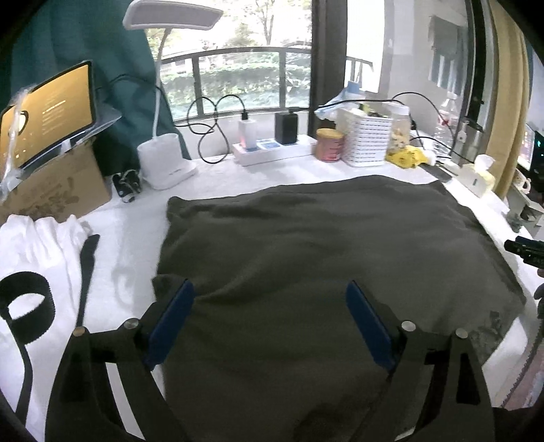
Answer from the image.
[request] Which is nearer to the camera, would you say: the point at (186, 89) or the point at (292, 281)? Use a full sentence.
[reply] The nearer to the camera, of the point at (186, 89) and the point at (292, 281), is the point at (292, 281).
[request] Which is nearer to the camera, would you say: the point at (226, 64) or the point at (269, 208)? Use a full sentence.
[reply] The nearer to the camera, of the point at (226, 64) and the point at (269, 208), is the point at (269, 208).
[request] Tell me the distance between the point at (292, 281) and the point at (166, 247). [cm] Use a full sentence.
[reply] The segment joining the point at (292, 281) and the point at (166, 247) has a length of 14.2 cm.
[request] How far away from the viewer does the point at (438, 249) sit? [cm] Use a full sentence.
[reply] The estimated depth of the point at (438, 249) from the camera is 20.7 cm.
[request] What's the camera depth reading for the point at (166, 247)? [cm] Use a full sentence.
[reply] Looking through the camera, the point at (166, 247) is about 21.5 cm away.
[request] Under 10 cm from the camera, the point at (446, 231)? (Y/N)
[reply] N
